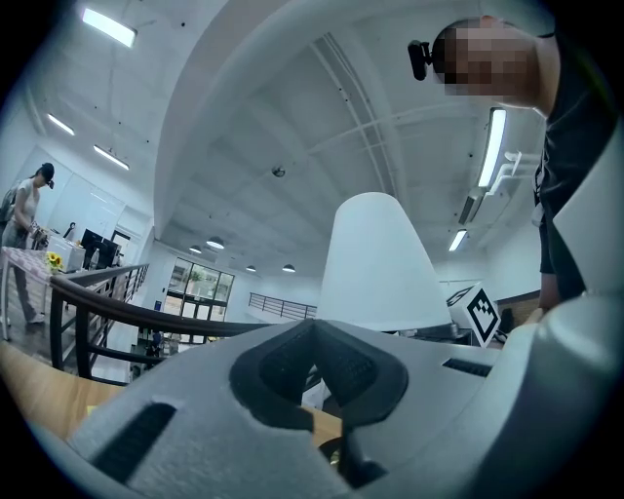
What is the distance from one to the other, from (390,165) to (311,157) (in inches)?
57.06

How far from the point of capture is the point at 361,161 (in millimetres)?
2452

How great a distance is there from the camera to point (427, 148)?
1.777 metres

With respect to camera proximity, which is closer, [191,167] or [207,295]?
[191,167]

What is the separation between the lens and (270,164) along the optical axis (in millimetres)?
2854

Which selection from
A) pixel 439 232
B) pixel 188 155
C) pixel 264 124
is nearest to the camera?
pixel 264 124

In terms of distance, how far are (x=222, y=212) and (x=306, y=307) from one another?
5128 mm

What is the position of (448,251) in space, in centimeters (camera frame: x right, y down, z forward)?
(478.7, 16.1, 407.5)

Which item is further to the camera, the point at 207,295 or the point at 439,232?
the point at 207,295

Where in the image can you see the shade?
(375, 263)

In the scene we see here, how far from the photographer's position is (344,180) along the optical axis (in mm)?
2987

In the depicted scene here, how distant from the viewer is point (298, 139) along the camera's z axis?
7.383 feet

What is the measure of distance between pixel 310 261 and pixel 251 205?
3.558 m

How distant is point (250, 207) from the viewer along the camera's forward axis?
4369mm

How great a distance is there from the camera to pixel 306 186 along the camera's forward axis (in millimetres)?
3321

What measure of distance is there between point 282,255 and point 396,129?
6673 millimetres

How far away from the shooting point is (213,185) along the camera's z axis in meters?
3.536

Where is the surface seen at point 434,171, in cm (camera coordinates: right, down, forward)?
(230.7, -144.0, 210.4)
